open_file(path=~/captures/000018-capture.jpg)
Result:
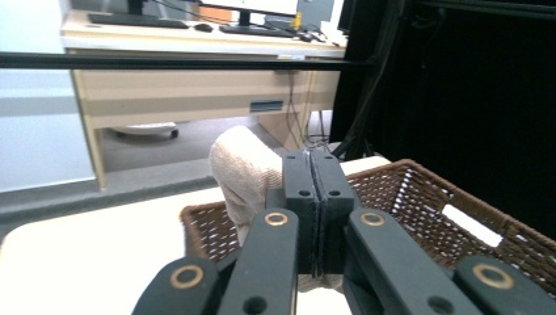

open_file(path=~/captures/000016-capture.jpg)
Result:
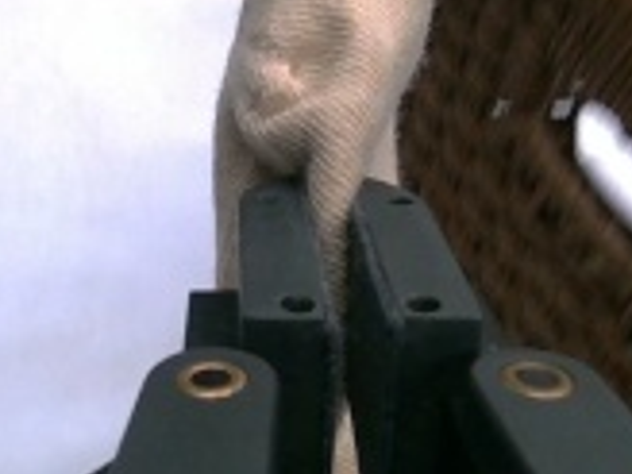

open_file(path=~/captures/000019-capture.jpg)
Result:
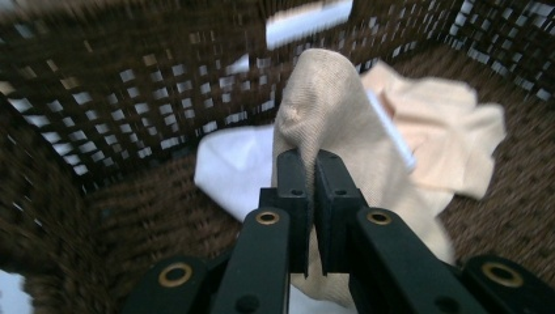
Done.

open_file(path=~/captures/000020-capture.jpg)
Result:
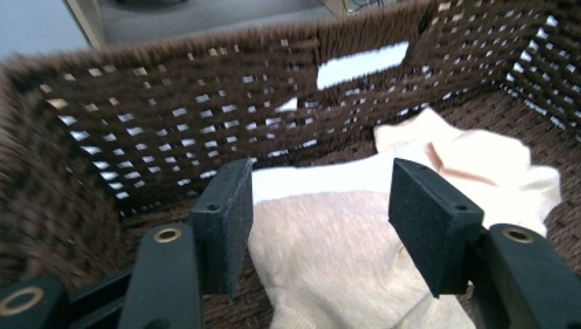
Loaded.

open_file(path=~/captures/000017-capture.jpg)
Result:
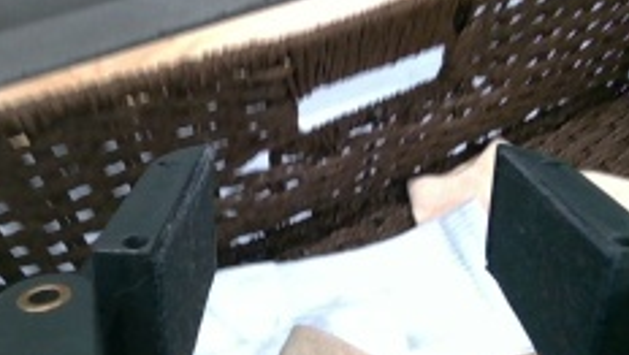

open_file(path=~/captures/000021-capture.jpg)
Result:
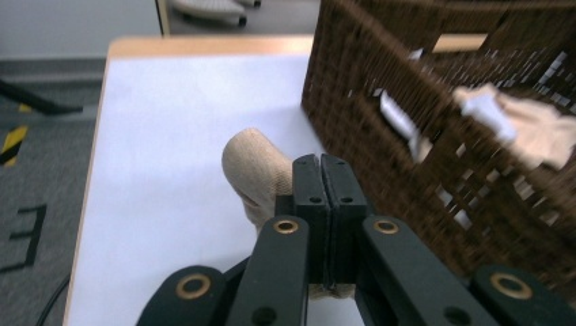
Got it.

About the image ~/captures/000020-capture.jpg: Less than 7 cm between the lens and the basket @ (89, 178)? no
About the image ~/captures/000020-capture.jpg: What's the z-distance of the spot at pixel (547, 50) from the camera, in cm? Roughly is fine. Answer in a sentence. It's 26 cm away.
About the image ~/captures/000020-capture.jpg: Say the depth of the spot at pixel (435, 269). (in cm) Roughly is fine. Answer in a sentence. That's 8 cm.
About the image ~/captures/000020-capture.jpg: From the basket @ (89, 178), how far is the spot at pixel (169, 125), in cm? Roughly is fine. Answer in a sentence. My estimate is 5 cm.
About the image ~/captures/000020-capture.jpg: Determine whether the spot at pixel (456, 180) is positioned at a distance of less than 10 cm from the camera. no
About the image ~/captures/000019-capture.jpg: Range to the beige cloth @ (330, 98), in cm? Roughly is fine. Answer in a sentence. The camera is 11 cm from the beige cloth @ (330, 98).
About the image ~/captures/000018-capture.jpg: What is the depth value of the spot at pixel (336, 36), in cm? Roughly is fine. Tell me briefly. Roughly 197 cm.
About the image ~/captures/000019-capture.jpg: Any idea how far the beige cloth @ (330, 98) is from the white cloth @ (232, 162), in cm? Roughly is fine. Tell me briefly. About 10 cm apart.
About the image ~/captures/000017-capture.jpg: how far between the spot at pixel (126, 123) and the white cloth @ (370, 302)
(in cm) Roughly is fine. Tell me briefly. About 11 cm, straight-line.
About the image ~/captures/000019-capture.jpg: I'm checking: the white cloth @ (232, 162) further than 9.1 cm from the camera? yes
